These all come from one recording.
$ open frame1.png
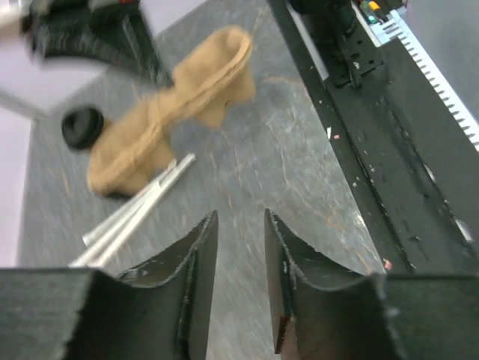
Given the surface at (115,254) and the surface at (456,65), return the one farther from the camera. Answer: The surface at (115,254), it's more distant.
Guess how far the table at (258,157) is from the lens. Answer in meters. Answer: It's roughly 0.445 m from the lens.
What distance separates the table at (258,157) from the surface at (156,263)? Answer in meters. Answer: It's about 0.368 m.
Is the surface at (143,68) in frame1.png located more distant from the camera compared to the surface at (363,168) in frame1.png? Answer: No
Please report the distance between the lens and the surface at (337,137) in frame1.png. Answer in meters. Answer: 0.401 m, roughly.
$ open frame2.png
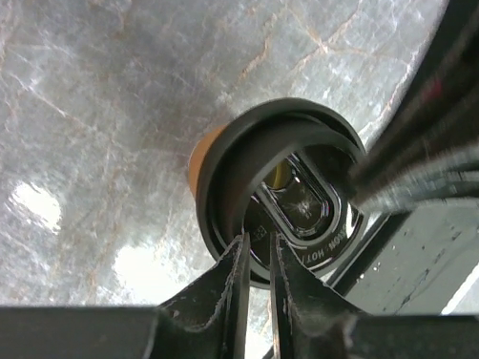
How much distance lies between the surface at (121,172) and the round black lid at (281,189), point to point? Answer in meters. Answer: Roughly 0.114 m in a straight line.
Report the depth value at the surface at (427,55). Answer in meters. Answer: I'd estimate 0.111 m.
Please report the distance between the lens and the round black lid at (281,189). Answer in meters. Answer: It's roughly 0.165 m from the lens.
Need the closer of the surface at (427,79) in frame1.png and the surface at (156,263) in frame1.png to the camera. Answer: The surface at (156,263) in frame1.png, it seems.
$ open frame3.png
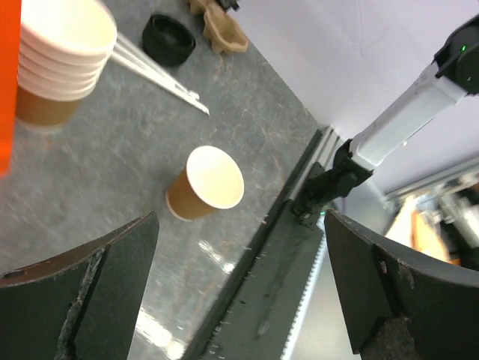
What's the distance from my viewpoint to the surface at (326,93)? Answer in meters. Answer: It's about 0.841 m away.
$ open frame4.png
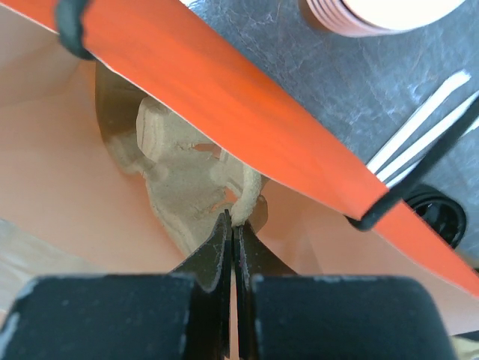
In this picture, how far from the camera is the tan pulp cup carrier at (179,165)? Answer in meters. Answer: 0.192 m.
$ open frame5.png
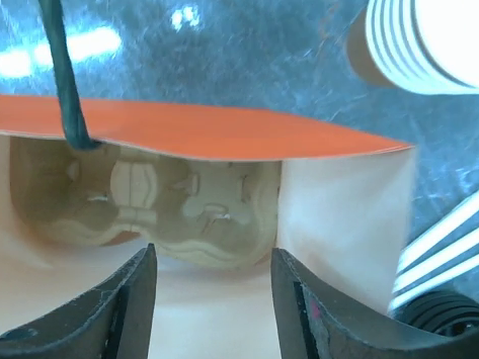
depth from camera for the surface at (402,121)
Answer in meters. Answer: I'd say 0.355 m.
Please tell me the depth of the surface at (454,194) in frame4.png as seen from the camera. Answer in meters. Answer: I'd say 0.367 m.
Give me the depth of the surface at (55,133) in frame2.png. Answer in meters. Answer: The surface at (55,133) in frame2.png sits about 0.218 m away.
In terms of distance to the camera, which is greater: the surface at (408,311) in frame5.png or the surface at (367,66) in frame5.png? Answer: Probably the surface at (408,311) in frame5.png.
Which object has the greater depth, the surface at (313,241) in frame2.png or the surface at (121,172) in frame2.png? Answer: The surface at (121,172) in frame2.png is the more distant one.
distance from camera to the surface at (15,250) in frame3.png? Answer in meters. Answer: I'd say 0.296 m.
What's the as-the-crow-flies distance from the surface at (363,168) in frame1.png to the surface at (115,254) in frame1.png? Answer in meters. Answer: Looks like 0.429 m.
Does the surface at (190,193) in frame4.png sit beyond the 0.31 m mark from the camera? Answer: No
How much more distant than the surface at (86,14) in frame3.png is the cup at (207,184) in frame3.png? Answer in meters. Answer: It's 0.094 m deeper.
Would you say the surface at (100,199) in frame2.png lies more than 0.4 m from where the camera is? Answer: No
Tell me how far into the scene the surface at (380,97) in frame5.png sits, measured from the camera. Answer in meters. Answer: Somewhere near 0.351 m.
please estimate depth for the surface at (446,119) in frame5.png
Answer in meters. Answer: Roughly 0.357 m from the viewpoint.
